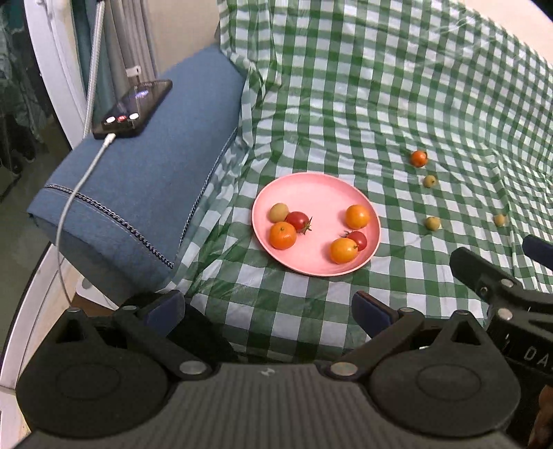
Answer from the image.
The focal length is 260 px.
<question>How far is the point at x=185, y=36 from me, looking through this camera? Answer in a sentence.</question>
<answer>Relative to the camera, the point at x=185, y=36 sits at a depth of 72.8 centimeters.</answer>
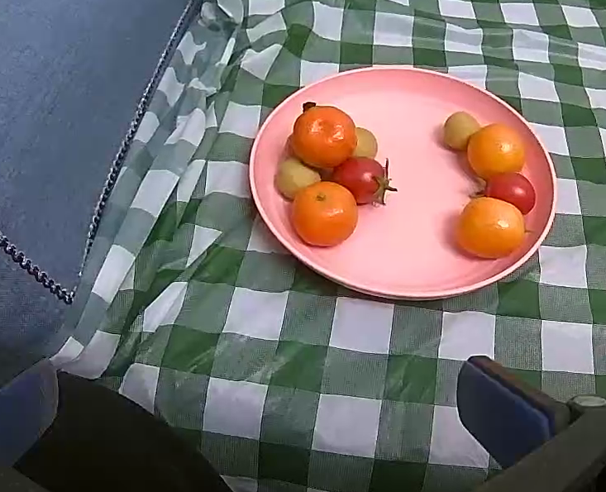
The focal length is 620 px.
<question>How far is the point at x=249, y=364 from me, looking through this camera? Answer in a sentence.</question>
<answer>Relative to the camera, the point at x=249, y=364 sits at a depth of 32.7 centimeters.</answer>
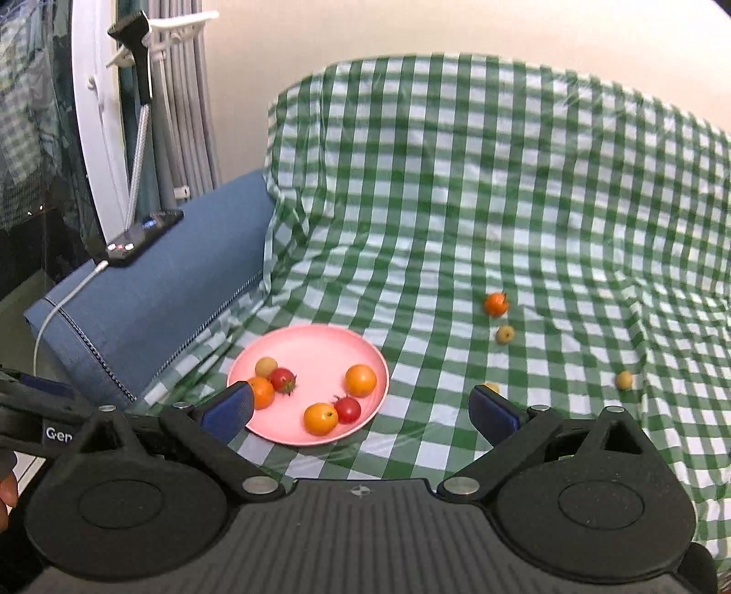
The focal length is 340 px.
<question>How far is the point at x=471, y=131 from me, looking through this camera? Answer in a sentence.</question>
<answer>Relative to the camera, the point at x=471, y=131 sits at a depth of 60.0 centimeters.</answer>
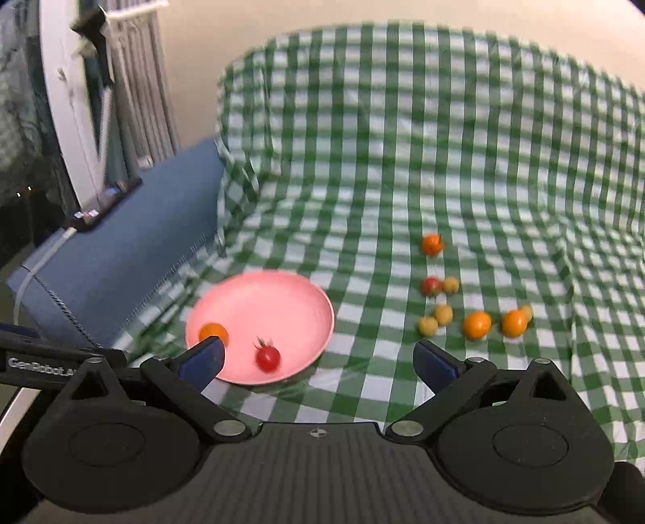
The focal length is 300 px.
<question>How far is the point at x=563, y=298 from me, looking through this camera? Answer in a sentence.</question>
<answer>Relative to the camera, the point at x=563, y=298 sits at a depth of 38.4 centimeters.</answer>
